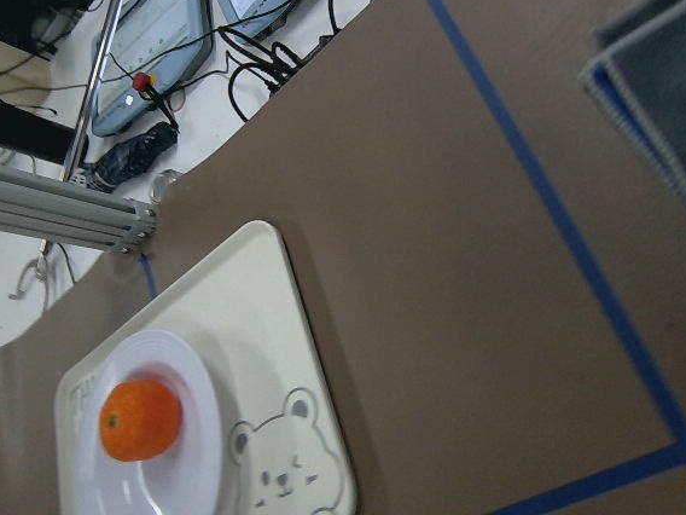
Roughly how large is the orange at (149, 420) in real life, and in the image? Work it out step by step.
Physical size ≈ 6.9 cm
Edges: (99, 420), (180, 420)
Size in pixels = 180 - 99 = 81 px
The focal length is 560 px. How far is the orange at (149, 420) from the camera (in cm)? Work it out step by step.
Distance from the camera = focal length × physical size / size in pixels = 560 × 6.9 / 81 = 47.7 cm
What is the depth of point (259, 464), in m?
0.451
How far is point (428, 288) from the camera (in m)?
0.389
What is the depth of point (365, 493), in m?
0.386
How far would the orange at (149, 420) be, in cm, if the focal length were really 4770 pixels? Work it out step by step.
Distance from the camera = focal length × physical size / size in pixels = 4770 × 6.9 / 81 = 406.3 cm
